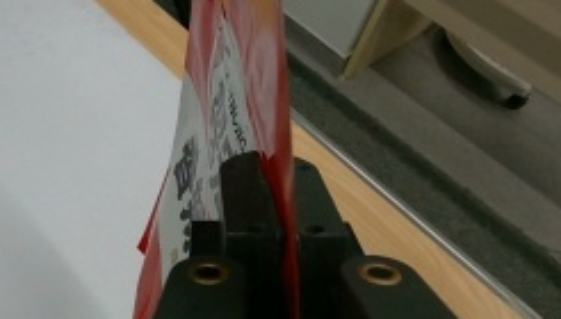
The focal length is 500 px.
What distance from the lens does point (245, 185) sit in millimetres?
93

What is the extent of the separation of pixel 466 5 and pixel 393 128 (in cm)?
40.2

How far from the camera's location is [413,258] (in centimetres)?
50.0

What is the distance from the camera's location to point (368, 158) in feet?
4.796

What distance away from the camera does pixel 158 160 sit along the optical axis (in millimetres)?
458

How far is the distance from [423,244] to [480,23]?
39.91 inches

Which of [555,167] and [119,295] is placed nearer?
[119,295]

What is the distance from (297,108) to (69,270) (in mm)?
1198

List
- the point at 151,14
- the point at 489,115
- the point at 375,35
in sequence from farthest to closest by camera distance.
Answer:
the point at 489,115, the point at 375,35, the point at 151,14

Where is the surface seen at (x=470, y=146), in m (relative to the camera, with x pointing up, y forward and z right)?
(0.039, 1.623, 0.585)

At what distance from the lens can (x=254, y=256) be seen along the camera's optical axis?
8.0cm

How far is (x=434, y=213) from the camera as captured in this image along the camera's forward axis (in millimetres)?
1398

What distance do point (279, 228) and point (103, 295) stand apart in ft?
1.052

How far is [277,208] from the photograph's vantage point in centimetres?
8.7

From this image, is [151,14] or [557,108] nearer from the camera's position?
[151,14]

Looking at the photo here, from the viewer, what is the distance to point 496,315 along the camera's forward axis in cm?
48.8

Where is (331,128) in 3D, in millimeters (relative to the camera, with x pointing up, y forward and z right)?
(91, 1501, 146)
